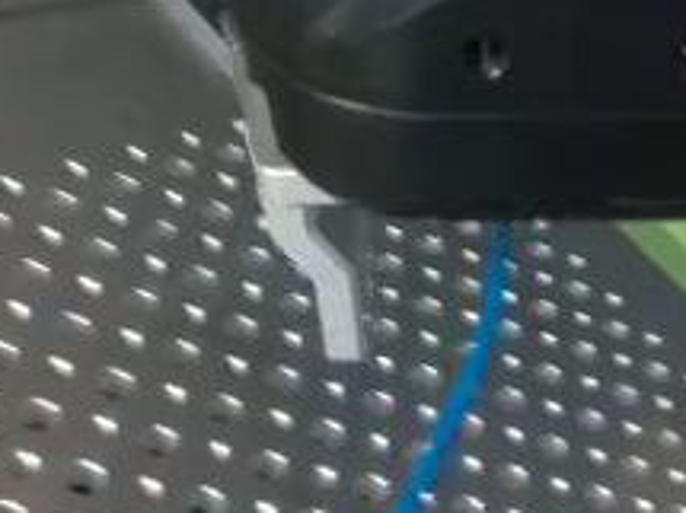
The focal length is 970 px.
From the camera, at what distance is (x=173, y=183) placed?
0.313 m

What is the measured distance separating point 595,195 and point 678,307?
10.99 inches

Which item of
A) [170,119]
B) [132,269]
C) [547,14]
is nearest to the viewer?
[547,14]

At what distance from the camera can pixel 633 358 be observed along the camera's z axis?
32.4 cm

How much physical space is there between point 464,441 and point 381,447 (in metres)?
0.026

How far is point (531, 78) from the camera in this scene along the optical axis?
0.259ft

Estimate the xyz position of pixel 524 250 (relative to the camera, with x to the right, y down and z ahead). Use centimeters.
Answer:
(6.5, -0.2, 34.3)

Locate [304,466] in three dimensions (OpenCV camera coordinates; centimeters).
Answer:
(-1.0, 5.6, 25.9)

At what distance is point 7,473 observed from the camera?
23.5 cm

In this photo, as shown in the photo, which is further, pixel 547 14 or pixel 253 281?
pixel 253 281

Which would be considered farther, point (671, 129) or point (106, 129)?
point (106, 129)

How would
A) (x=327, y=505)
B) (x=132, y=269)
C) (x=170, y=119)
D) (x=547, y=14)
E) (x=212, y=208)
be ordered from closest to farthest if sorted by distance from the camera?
(x=547, y=14) → (x=327, y=505) → (x=132, y=269) → (x=212, y=208) → (x=170, y=119)

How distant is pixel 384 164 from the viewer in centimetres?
8.8

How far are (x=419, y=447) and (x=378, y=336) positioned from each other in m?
0.039

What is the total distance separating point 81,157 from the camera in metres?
0.308

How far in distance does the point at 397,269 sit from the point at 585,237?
8.5 centimetres

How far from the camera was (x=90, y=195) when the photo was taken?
0.299 metres

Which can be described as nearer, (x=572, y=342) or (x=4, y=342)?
(x=4, y=342)

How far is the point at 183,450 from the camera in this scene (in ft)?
0.826

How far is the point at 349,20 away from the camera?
78 millimetres

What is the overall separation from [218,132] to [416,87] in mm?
259

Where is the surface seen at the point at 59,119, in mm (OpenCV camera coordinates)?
(-87, -42, 315)

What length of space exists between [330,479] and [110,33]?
0.180 meters
